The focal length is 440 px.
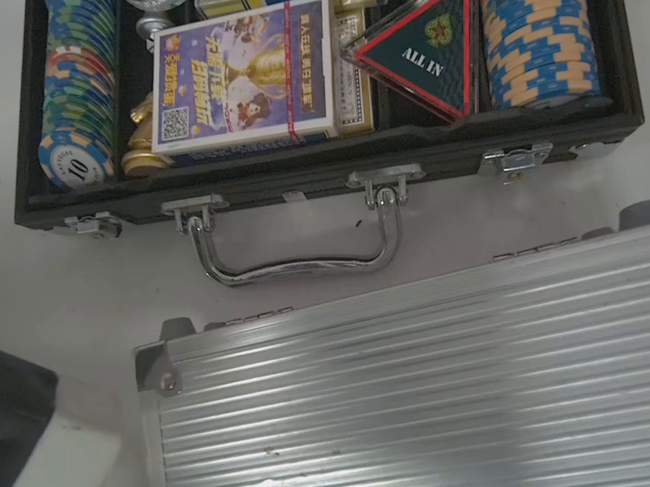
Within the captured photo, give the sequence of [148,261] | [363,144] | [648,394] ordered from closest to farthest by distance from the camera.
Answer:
[648,394], [363,144], [148,261]

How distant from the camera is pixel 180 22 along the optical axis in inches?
8.88

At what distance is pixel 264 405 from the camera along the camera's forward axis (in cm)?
14.9

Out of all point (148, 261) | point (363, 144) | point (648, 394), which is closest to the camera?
point (648, 394)

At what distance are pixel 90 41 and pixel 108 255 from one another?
0.105 meters

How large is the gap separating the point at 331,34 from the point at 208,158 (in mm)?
72

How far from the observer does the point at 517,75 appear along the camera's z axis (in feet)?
0.598

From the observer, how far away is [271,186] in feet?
0.646

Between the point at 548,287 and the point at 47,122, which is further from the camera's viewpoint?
the point at 47,122

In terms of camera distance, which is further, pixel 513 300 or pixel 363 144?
pixel 363 144

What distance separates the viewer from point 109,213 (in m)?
0.206

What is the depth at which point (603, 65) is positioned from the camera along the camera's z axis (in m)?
0.189

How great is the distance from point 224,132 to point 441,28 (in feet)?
0.333

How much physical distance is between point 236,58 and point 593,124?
5.75 inches

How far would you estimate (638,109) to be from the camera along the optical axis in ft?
0.591

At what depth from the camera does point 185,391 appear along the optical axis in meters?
0.154

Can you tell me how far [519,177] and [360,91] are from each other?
80mm

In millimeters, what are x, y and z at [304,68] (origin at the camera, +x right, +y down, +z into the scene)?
(-9, -68, 185)

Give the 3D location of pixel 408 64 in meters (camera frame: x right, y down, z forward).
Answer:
(0.035, -0.071, 0.194)

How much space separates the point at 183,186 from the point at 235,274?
0.046m

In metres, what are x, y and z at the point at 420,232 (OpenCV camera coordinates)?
(0.044, -0.004, 0.211)

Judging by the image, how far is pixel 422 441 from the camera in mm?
141

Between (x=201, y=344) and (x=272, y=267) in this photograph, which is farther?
(x=272, y=267)
